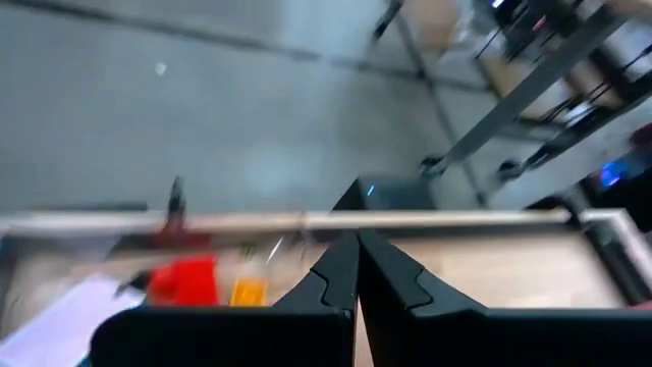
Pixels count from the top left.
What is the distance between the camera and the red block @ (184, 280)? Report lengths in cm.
Approximately 30.5 cm.
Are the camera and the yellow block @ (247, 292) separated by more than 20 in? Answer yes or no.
No.
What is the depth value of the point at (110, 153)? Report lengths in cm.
Approximately 123.4 cm.
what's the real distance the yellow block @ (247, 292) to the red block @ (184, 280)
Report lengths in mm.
Approximately 60 mm.
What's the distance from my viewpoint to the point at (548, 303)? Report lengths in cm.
Approximately 50.6 cm.
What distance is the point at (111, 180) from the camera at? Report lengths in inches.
Approximately 46.6 in.
